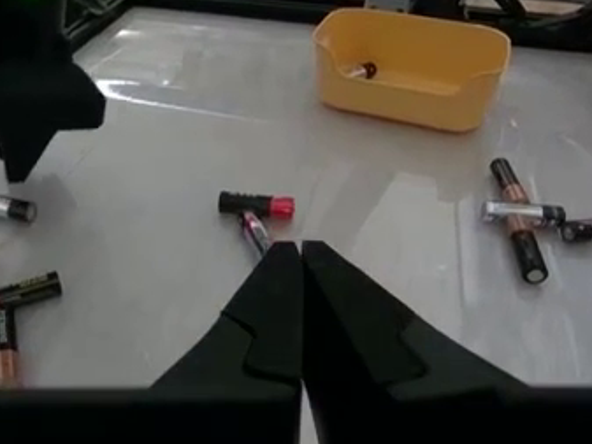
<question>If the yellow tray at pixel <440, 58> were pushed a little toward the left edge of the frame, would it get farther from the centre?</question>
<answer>No</answer>
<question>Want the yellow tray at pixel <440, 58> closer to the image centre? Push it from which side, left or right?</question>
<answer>Right</answer>
